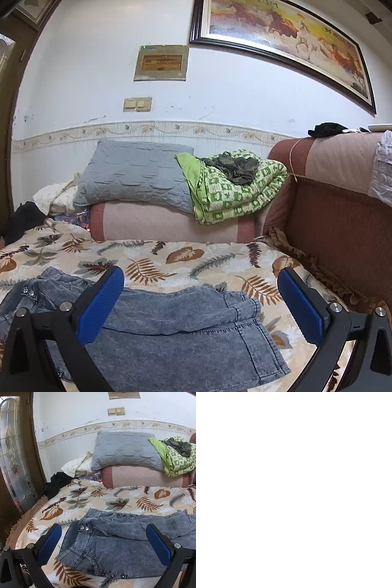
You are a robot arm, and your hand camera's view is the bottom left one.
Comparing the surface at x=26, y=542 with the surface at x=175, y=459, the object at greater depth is the surface at x=175, y=459.
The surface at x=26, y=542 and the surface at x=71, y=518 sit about 11.6 inches from each other.
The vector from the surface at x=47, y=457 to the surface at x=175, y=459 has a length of 57.0 inches.
